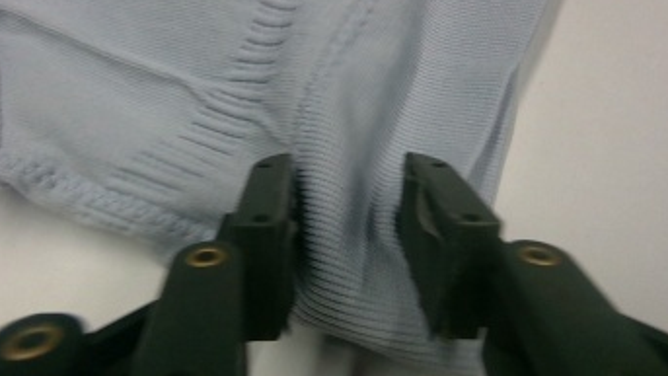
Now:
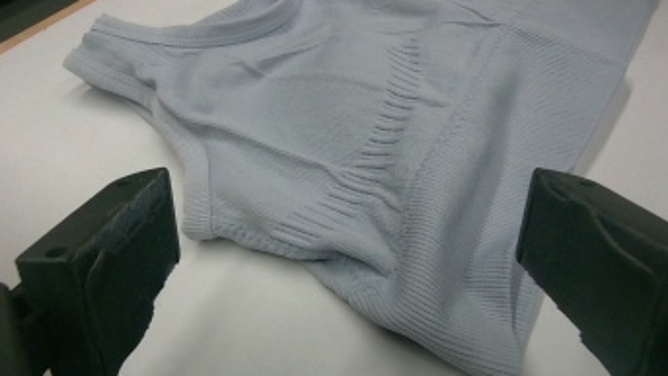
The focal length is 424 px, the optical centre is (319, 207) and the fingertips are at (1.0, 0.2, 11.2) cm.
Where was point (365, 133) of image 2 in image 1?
[239, 29]
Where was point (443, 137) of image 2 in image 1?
[344, 34]
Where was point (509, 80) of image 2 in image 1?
out of view
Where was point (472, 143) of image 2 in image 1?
[383, 43]
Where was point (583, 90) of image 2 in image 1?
out of view
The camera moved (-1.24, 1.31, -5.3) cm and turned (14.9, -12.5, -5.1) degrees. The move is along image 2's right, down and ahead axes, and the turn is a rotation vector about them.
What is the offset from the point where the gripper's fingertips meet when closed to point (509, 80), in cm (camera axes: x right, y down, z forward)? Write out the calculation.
Match in image 1: out of view, so can't triangulate
Depth ≈ 20.5 cm
Right of the camera = (x − centre x) × depth ÷ focal length = (509 − 319) × 20.5 ÷ 424 = 9.2 cm
Down from the camera = (y − centre y) × depth ÷ focal length = (80 − 207) × 20.5 ÷ 424 = -6.1 cm
Offset = (right, down, depth) − fingertips = (9.2, -6.1, 20.5) − (1.0, 0.2, 11.2) = (8.2, -6.3, 9.3) cm
Would closing now pinch that exact spot? no
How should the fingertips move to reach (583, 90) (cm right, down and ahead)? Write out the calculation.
Match in image 1: out of view, so can't triangulate
Depth ≈ 20.2 cm
Right of the camera = (x − centre x) × depth ÷ focal length = (583 − 319) × 20.2 ÷ 424 = 12.6 cm
Down from the camera = (y − centre y) × depth ÷ focal length = (90 − 207) × 20.2 ÷ 424 = -5.6 cm
Offset = (right, down, depth) − fingertips = (12.6, -5.6, 20.2) − (1.0, 0.2, 11.2) = (11.6, -5.8, 9.0) cm
Would closing now pinch that exact spot? no
